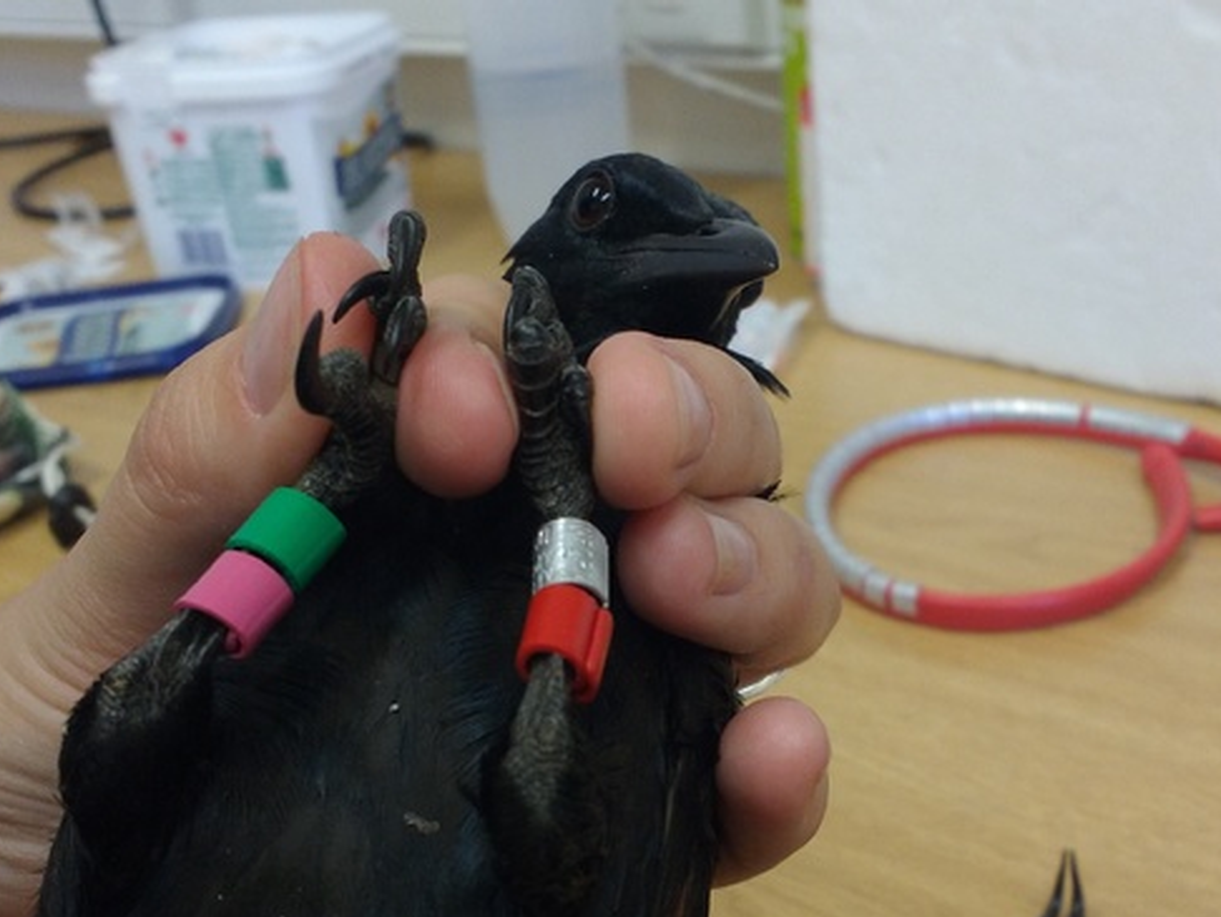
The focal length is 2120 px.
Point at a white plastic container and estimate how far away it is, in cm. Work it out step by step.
Pixel: (257, 136)
Edges: (119, 151), (400, 121)
Size in pixels = sqrt((400 - 119)^2 + (151 - 121)^2) = 283 px
Physical size ≈ 12.9 cm
Distance from the camera = focal length * physical size / size in pixels = 2120 * 12.9 / 283 = 96.6 cm
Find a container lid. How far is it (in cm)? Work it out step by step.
Pixel: (239, 59)
Edges: (86, 81), (398, 36)
Size in pixels = sqrt((398 - 86)^2 + (81 - 36)^2) = 315 px
Physical size ≈ 14.2 cm
Distance from the camera = focal length * physical size / size in pixels = 2120 * 14.2 / 315 = 95.6 cm
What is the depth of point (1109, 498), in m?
0.750
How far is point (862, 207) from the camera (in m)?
0.843
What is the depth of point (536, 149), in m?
0.994
